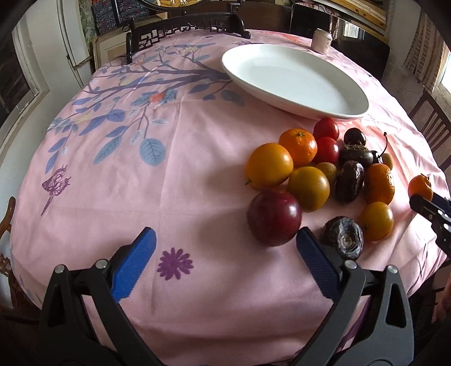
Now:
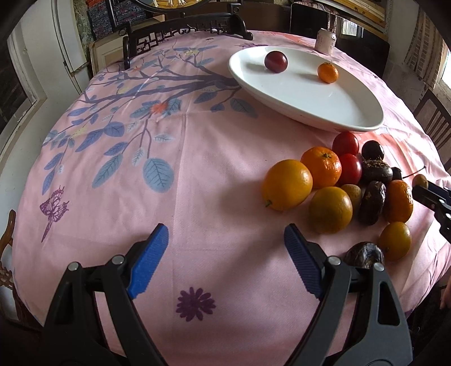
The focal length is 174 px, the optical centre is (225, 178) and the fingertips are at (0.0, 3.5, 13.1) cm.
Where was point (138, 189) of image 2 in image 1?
[134, 163]
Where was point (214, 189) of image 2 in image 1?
[200, 163]
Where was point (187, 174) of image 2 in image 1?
[177, 151]
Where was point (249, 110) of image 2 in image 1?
[238, 100]
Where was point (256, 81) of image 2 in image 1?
[246, 75]
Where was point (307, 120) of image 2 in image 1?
[287, 106]
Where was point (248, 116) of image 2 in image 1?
[236, 104]
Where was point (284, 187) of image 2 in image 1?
[265, 168]
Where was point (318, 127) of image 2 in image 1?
[301, 115]
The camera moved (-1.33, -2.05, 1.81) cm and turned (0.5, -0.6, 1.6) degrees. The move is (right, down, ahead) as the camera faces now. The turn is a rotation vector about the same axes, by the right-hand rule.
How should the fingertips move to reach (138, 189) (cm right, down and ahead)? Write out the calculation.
Match in image 1: (134, 163)
Lens distortion: too large to triangulate
Depth by eye ≈ 14.1 cm
Right of the camera ≈ -7.8 cm
Down from the camera ≈ 1.0 cm
From the fingertips = (right, down, depth) − fingertips = (-7.8, 1.0, 14.1) − (0.0, 3.5, 13.1) = (-7.8, -2.5, 1.0) cm
Between the fingers? no
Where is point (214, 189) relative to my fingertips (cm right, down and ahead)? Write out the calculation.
Match in image 1: (200, 163)
Lens distortion: small
Without the rotation = (200, 163) rotated by (-0.5, 0.6, -1.6) degrees = (201, 165)
Shift in y = 165 − 189 = -24 px
Pixels from centre = 165 − 178 = -13 px
Depth = (focal length × move down − pixels from centre × move ahead) / shift = (174 × (-2.05) − (-13) × 1.81) / (-24) = (-356.7 − (-23.53)) / (-24) = -333.17 / (-24) = 13.9 cm
Right of the camera = (x − centre x) × depth / focal length = (214 − 225) × 13.9 / 174 = -0.9 cm
Down from the camera = (y − centre y) × depth / focal length = (189 − 178) × 13.9 / 174 = 0.9 cm
From the fingertips = (right, down, depth) − fingertips = (-0.9, 0.9, 13.9) − (0.0, 3.5, 13.1) = (-0.9, -2.6, 0.8) cm
Between the fingers? no
